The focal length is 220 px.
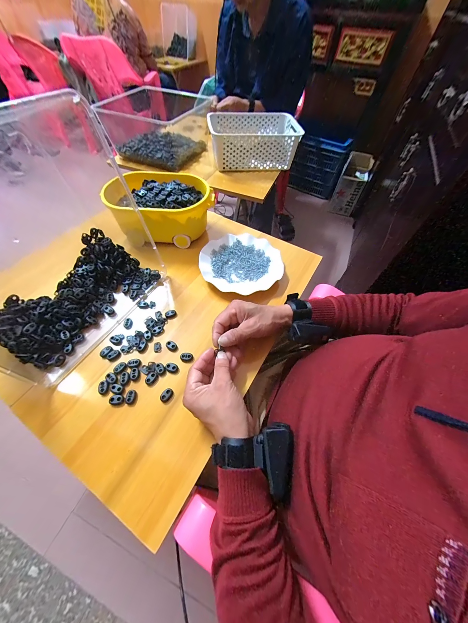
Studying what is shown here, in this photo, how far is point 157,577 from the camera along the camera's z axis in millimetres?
627

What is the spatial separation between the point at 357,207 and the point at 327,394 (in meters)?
1.61

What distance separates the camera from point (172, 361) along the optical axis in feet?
1.24

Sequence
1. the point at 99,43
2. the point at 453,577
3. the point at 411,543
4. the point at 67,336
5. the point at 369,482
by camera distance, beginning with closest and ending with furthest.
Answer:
the point at 453,577, the point at 411,543, the point at 369,482, the point at 67,336, the point at 99,43

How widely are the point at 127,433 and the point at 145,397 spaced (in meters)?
0.05

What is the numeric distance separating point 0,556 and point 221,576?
0.84m

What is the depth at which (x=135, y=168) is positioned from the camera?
0.79 meters

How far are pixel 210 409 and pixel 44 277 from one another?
1.481 ft

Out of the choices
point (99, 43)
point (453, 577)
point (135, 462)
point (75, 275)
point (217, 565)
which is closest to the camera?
point (453, 577)

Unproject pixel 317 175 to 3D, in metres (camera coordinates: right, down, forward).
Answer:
(0.631, -1.020, 1.633)

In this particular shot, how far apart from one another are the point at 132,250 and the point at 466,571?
65.3cm

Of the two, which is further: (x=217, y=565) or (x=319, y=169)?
(x=319, y=169)

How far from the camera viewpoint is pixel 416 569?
140mm

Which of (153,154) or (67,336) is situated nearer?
(67,336)

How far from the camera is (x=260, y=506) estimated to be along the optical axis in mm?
235

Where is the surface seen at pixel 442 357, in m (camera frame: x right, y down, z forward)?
(0.215, 0.048, 0.225)

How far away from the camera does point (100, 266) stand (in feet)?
1.48

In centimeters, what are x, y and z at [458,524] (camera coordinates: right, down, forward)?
(14.6, 13.9, 14.1)

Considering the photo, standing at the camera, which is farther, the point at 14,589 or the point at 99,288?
the point at 14,589

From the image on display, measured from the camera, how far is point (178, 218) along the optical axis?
0.47 metres

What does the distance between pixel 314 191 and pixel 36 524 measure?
2.27 m

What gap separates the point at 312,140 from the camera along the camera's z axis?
1.45m

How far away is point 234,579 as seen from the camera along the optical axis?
0.21 metres
